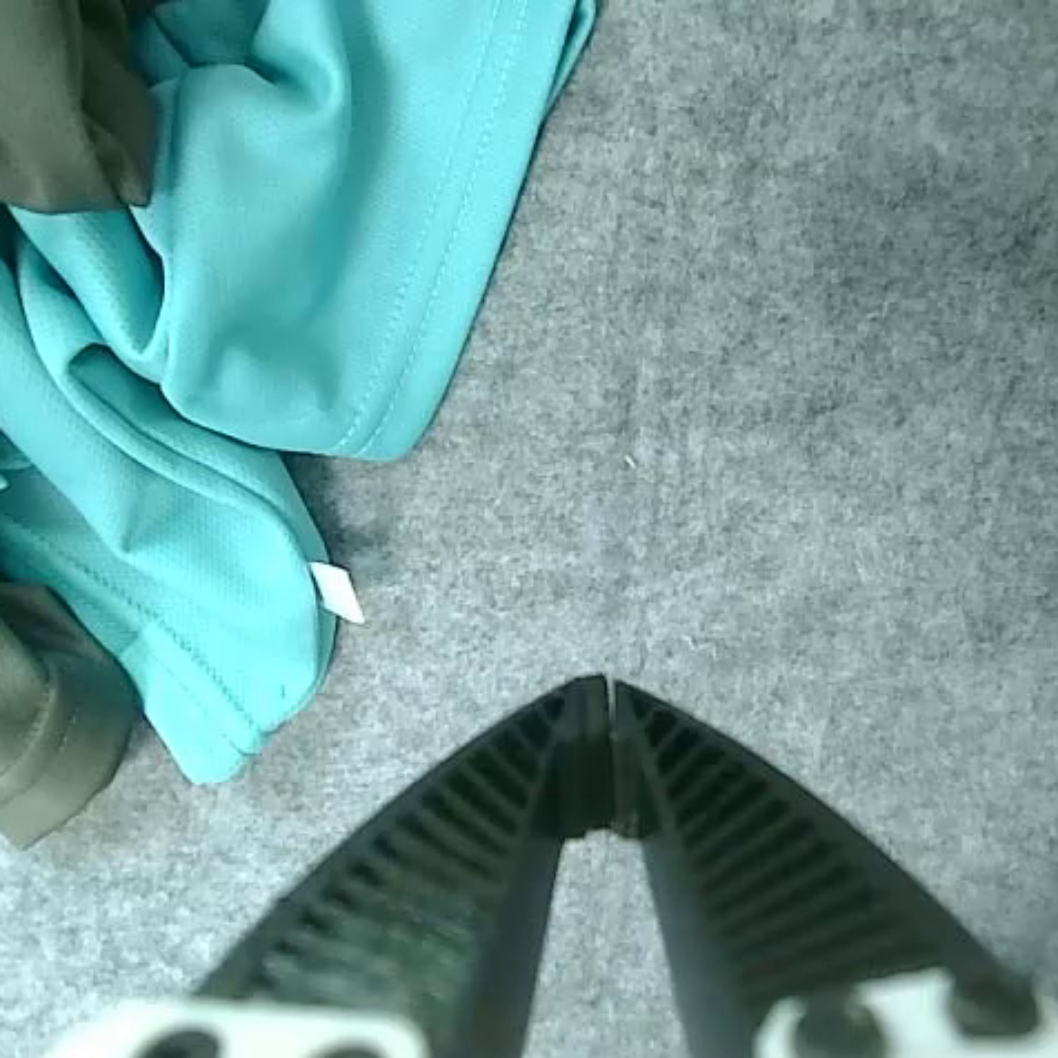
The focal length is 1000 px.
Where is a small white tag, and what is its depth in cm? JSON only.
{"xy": [341, 592], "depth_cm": 22.5}
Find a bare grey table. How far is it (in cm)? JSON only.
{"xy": [983, 445], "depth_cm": 22.0}
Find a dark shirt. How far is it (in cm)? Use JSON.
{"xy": [27, 101], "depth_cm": 15.6}
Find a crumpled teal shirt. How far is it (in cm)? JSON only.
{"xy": [296, 247], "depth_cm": 19.6}
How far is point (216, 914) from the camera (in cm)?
25.9
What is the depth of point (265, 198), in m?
0.188
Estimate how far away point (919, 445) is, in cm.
22.1
